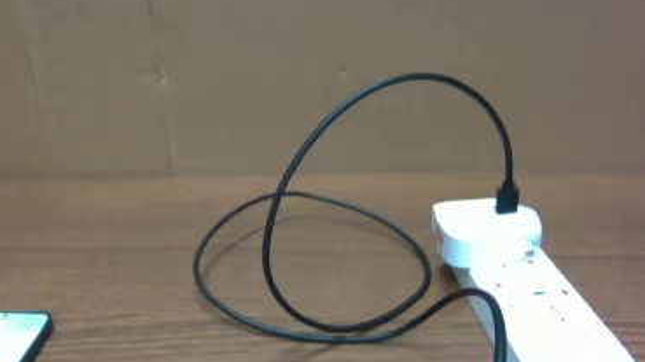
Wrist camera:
how far away is pixel (430, 252) from the camera in this shot
[mm] Tell me briefly.

482 millimetres.

Estimate the real-world distance between pixel (32, 79) and pixel (154, 11). [mm] Tell me briefly.

Just about 167 millimetres.

What's the distance between pixel (513, 200) and pixel (444, 41)? [mm] Tell me briefly.

Straight line: 223 millimetres.

In terms of depth, which comes first from the camera: pixel (513, 200) or pixel (154, 11)? Tell me briefly.

Pixel (513, 200) is closest.

How far does pixel (623, 2) lie from the point of view of this shot? [mm] Tell me briefly.

Depth: 564 millimetres.

Which has the lower depth value, pixel (32, 79) or pixel (152, 236)? Tell me briefly.

Pixel (152, 236) is closest.

What's the camera depth reading for pixel (444, 41)? [mm] Tell me briefly.

The depth is 578 millimetres.

Please give distance of pixel (430, 252) from pixel (623, 2). [mm] Tell me briefly.

Close to 302 millimetres.

